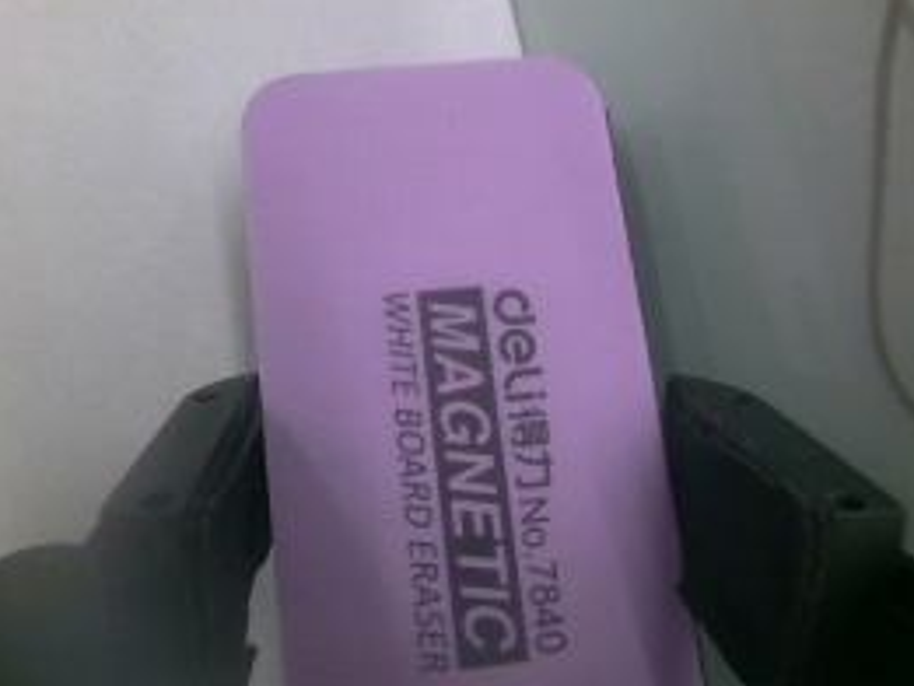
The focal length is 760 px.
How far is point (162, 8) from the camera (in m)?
0.132
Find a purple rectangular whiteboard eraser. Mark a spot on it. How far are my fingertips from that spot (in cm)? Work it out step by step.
Where the fingertips would meet: pixel (454, 439), depth ≈ 11.2 cm
Purple rectangular whiteboard eraser: pixel (492, 652), depth ≈ 7.6 cm
Ahead = object depth - fingertip depth = 7.6 - 11.2 = -3.6 cm
Right of the fingertips ≈ 0.1 cm
Down from the fingertips ≈ 1.9 cm
Total distance = sqrt(ahead^2 + right^2 + down^2) = sqrt((-3.6)^2 + 0.1^2 + 1.9^2) = 4.1 cm
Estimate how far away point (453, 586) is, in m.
0.077
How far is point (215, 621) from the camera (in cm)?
6.8
